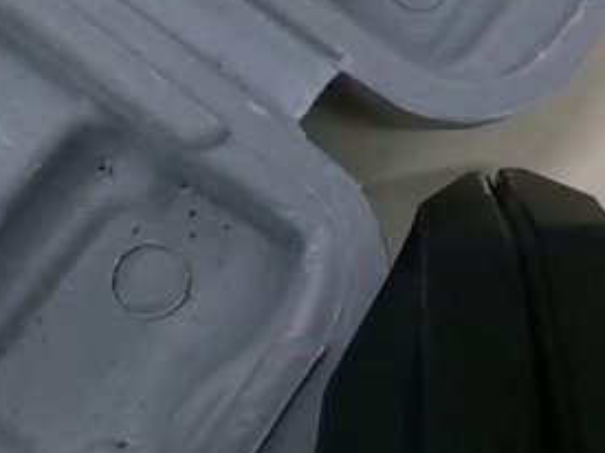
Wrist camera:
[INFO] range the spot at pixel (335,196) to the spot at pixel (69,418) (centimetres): 4
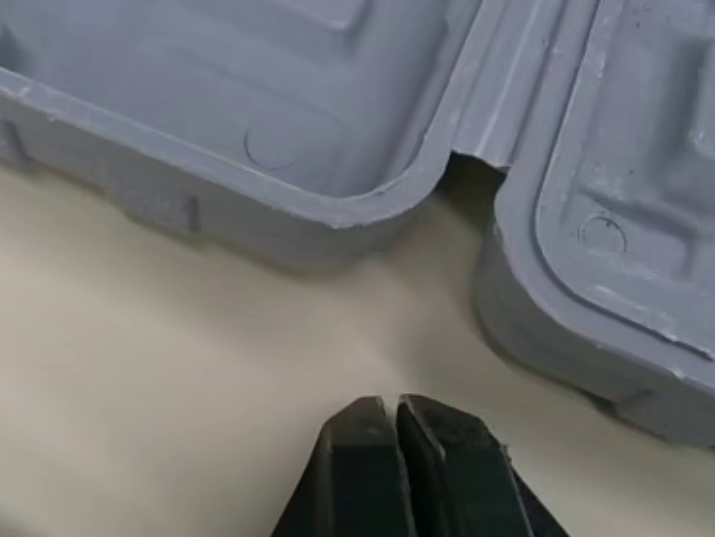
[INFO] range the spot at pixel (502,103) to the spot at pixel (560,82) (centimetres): 1
